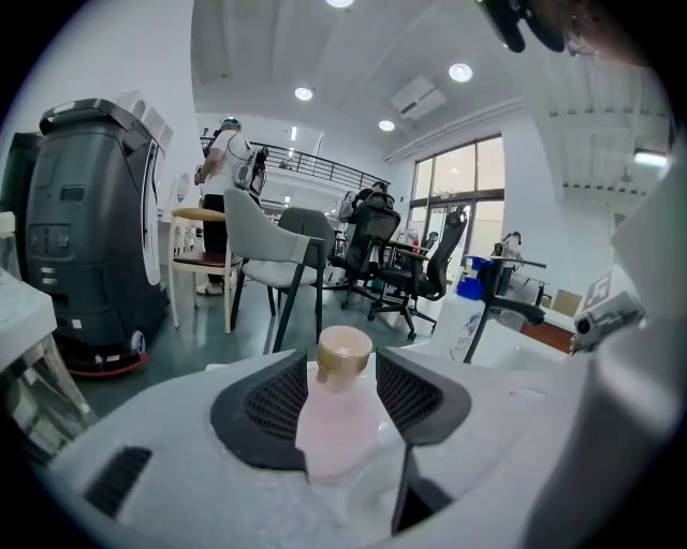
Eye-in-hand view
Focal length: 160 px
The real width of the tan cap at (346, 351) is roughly 2.9 cm.
